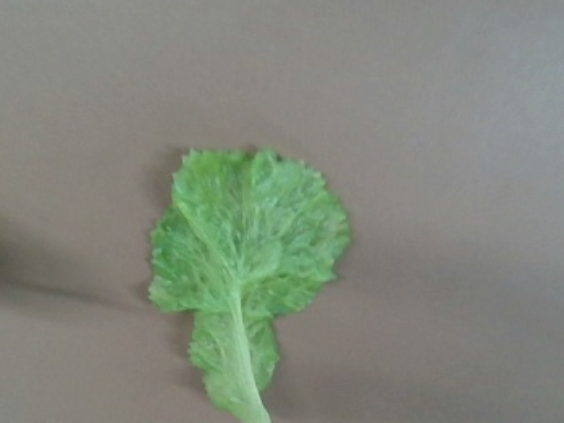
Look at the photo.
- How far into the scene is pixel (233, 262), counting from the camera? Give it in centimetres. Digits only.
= 36.7
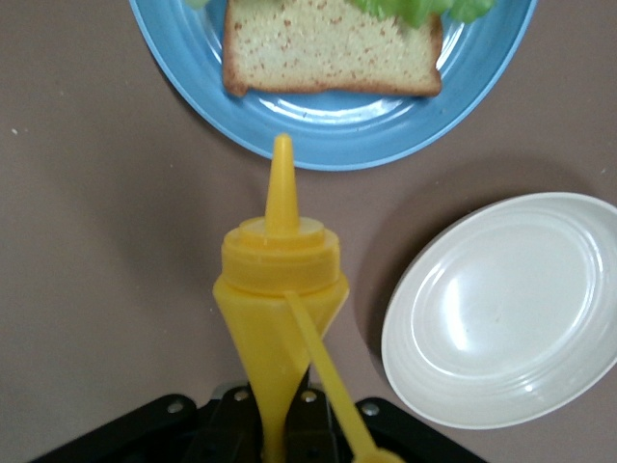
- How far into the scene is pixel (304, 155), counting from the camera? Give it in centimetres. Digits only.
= 20.5
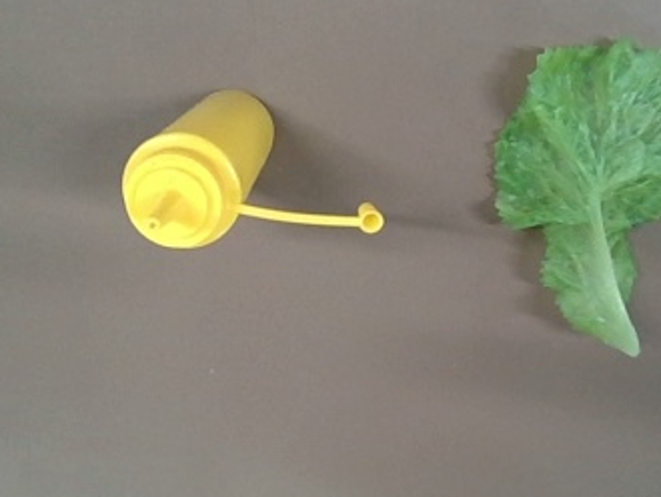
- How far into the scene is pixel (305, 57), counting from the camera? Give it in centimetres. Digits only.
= 42.9
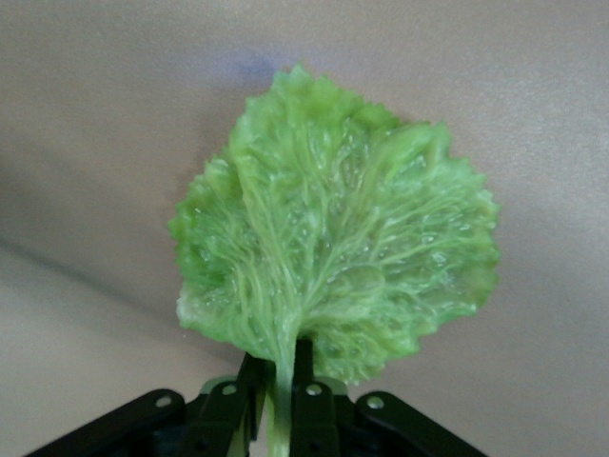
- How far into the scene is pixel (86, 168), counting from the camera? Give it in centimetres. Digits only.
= 13.9
